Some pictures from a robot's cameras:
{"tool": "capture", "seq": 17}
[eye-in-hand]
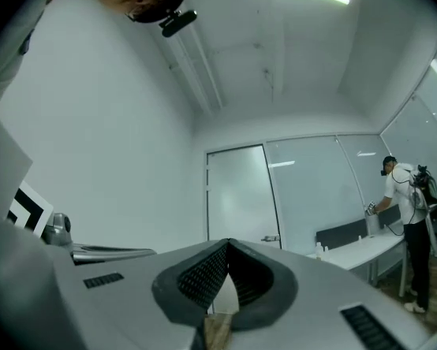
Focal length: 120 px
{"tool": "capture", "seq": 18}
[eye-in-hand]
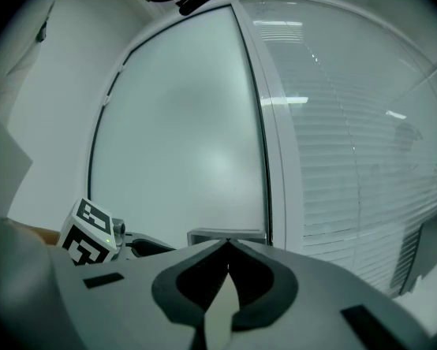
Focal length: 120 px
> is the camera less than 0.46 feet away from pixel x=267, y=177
no
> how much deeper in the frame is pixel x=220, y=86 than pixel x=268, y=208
~0.2 feet
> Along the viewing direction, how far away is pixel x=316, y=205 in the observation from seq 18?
~0.6 feet
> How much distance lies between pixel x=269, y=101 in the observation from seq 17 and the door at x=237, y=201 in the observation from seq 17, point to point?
~6.4 feet
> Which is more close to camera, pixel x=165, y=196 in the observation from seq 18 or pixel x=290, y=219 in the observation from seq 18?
pixel x=290, y=219 in the observation from seq 18
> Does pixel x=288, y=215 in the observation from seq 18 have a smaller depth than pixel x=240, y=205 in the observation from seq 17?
yes
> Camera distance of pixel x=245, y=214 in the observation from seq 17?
~4.5 feet
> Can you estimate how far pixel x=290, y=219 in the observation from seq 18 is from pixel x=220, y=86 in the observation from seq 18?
~1.2 feet
